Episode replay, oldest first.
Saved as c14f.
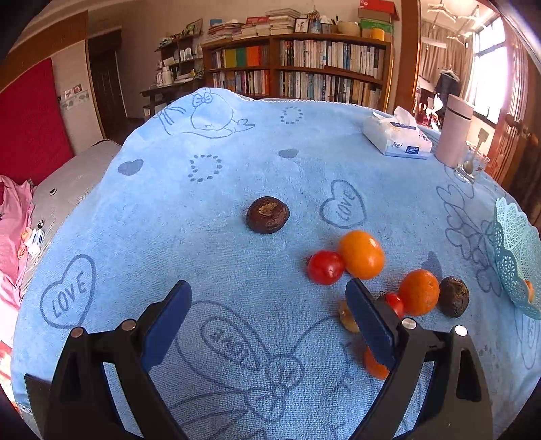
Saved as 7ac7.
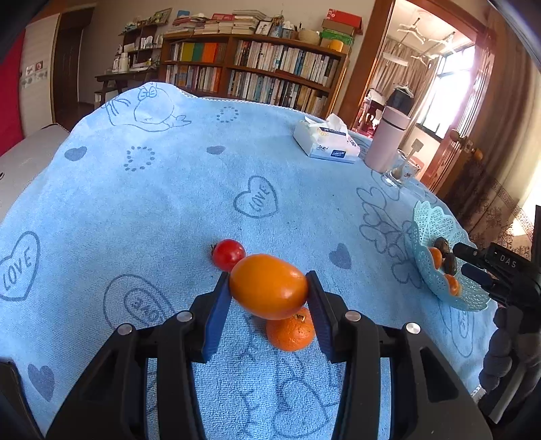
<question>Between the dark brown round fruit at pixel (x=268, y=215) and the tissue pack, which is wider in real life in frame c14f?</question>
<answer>the tissue pack</answer>
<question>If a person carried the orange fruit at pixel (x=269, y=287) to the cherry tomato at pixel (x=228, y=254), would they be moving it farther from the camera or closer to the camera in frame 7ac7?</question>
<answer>farther</answer>
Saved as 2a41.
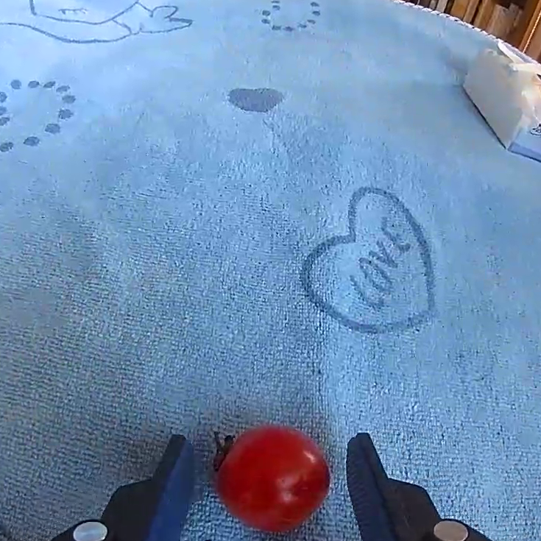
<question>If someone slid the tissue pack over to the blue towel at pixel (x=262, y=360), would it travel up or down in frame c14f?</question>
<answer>down</answer>
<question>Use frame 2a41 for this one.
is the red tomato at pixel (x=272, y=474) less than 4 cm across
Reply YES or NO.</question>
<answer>YES</answer>
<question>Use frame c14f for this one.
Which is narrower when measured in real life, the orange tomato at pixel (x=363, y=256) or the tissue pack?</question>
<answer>the orange tomato</answer>
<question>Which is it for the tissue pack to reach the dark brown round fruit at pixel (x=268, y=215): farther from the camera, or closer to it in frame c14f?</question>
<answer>closer</answer>
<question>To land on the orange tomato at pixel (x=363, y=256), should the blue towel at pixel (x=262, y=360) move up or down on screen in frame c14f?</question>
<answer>up</answer>
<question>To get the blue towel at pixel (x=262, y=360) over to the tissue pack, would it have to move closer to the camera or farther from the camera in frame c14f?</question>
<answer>farther</answer>
